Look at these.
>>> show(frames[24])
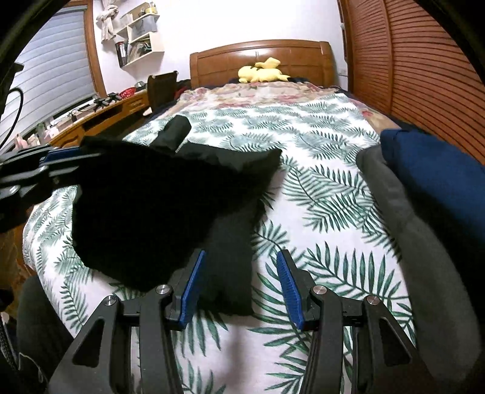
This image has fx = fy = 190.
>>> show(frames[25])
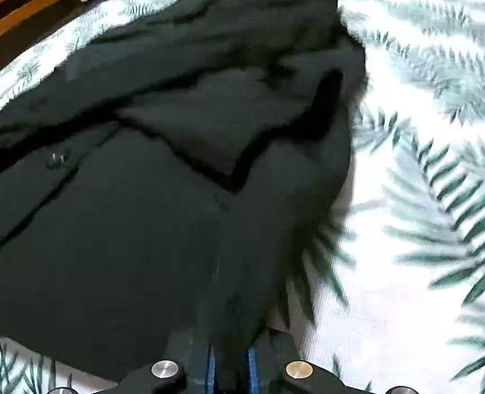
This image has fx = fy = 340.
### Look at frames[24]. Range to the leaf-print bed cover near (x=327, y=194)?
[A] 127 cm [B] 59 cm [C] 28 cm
[C]

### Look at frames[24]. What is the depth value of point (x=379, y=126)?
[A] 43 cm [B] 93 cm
[A]

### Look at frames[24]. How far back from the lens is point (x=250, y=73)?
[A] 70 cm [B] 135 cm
[B]

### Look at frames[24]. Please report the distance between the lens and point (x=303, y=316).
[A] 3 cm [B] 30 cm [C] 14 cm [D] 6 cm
[D]

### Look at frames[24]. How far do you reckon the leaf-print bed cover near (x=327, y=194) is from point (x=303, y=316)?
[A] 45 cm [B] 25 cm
[B]

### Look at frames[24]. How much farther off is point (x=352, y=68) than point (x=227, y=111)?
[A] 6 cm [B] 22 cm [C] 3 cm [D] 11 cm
[B]

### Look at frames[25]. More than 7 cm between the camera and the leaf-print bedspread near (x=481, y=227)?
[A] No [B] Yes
[B]

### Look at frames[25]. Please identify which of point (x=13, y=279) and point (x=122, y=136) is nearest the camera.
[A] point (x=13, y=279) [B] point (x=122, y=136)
[A]

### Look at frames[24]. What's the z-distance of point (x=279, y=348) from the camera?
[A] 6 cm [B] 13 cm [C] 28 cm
[B]

